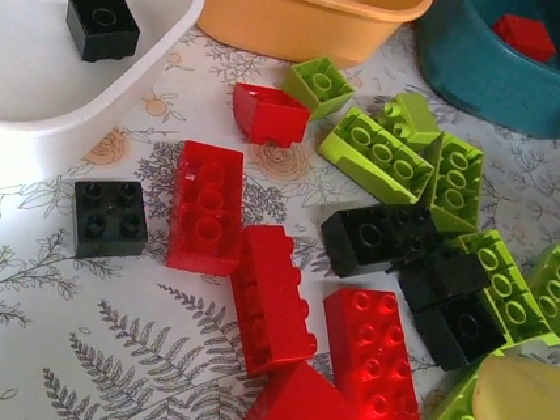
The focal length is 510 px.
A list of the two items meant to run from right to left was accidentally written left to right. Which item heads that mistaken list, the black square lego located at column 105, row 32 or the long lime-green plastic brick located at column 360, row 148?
the black square lego
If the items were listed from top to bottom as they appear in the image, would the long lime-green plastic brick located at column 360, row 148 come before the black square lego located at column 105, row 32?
no
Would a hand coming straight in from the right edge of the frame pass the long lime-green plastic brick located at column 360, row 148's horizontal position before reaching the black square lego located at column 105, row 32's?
yes
